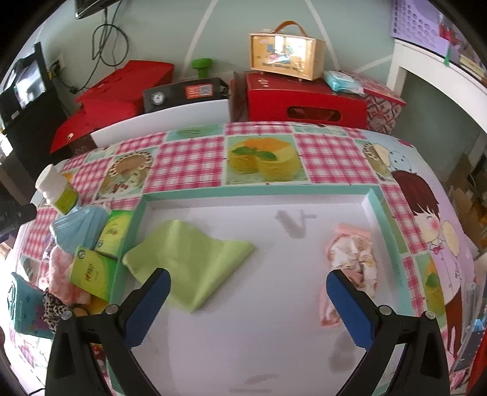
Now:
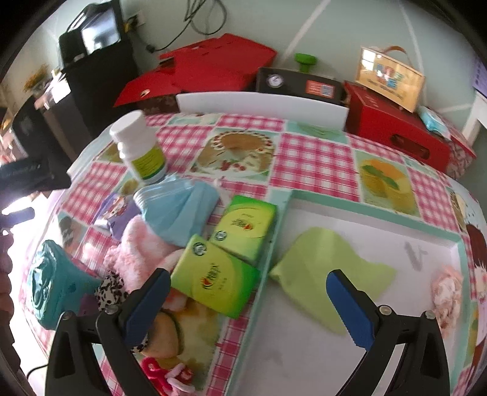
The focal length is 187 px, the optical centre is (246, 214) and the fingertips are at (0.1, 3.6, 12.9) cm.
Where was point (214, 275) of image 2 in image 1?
[90, 271]
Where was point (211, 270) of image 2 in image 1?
[89, 267]
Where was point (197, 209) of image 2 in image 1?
[88, 228]
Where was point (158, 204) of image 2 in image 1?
[63, 231]
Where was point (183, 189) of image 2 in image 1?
[83, 216]
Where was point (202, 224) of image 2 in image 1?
[94, 238]
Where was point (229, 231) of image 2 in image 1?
[104, 238]
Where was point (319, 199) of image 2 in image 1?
[174, 195]
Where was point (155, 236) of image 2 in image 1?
[66, 253]
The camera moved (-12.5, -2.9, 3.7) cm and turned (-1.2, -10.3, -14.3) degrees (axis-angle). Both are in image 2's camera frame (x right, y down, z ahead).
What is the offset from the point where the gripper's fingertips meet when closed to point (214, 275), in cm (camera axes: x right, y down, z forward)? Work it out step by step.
In image 1: (90, 271)
Lens distortion: too large to triangulate
Depth ≈ 13.5 cm
Right of the camera ≈ -2.5 cm
Down from the camera ≈ 4.6 cm
From the fingertips = (right, down, depth) - fingertips = (-2.5, 4.6, 13.5) - (0.1, 3.6, 12.9) = (-2.6, 1.0, 0.6) cm
Is that point where the fingertips would close? maybe
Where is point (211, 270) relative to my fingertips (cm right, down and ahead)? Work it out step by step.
In image 1: (89, 267)
Lens distortion: too large to triangulate
Depth ≈ 13.6 cm
Right of the camera ≈ -2.7 cm
Down from the camera ≈ 4.2 cm
From the fingertips = (right, down, depth) - fingertips = (-2.7, 4.2, 13.6) - (0.1, 3.6, 12.9) = (-2.8, 0.6, 0.7) cm
Is that point where the fingertips would close? maybe
